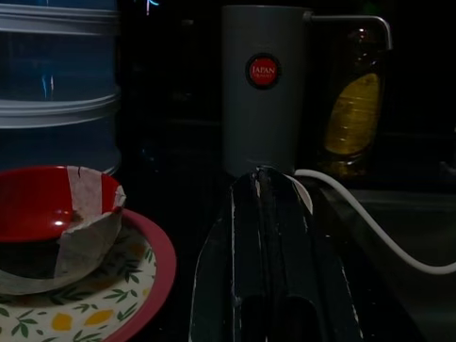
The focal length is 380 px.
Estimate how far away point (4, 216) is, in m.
0.321
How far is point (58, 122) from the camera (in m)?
0.412
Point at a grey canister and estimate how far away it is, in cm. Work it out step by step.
Pixel: (264, 89)
Edges: (222, 90), (302, 90)
Size in pixels = 302 − 222 = 80 px
Real size ≈ 10.9 cm
Depth = focal length × real size / size in pixels = 380 × 10.9 / 80 = 51.8 cm
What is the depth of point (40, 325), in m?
0.254
